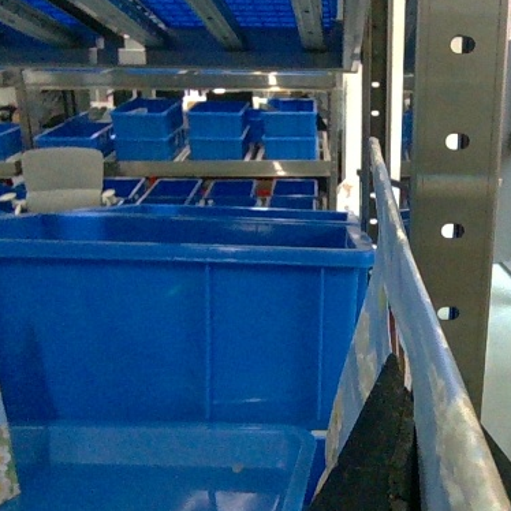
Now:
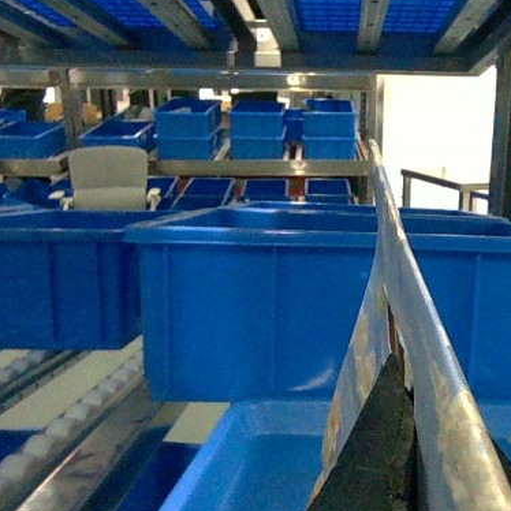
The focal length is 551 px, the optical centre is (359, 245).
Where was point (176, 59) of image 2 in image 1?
[38, 56]
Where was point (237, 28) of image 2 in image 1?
[90, 23]
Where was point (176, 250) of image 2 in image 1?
out of view
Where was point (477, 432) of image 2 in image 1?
on the gripper
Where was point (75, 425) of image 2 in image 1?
out of view
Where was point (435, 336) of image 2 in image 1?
on the gripper
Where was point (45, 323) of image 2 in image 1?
out of view
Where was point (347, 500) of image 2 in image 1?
on the gripper
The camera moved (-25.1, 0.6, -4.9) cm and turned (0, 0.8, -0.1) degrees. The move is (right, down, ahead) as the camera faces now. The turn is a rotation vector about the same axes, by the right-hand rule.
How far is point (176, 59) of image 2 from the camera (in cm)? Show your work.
In image 1: (38, 56)
Lens distortion: small
Without the rotation = (38, 56) rotated by (0, -0.8, 0.1) degrees = (28, 54)
Shift in x = 28 - 176 = -148 px
Pixels from centre = 28 - 359 = -331 px
Depth = (focal length × move right - pixels from centre × move ahead) / shift = (551 × (-25.1) - (-331) × (-4.9)) / (-148) = (-13830.1 - 1621.9) / (-148) = -15452 / (-148) = 104.4 cm
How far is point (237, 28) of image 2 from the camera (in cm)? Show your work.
In image 1: (90, 23)
Lens distortion: small
Without the rotation = (90, 23) rotated by (0, -0.8, 0.1) degrees = (81, 21)
Shift in x = 81 - 237 = -156 px
Pixels from centre = 81 - 359 = -278 px
Depth = (focal length × move right - pixels from centre × move ahead) / shift = (551 × (-25.1) - (-278) × (-4.9)) / (-156) = (-13830.1 - 1362.2) / (-156) = -15192.3 / (-156) = 97.4 cm
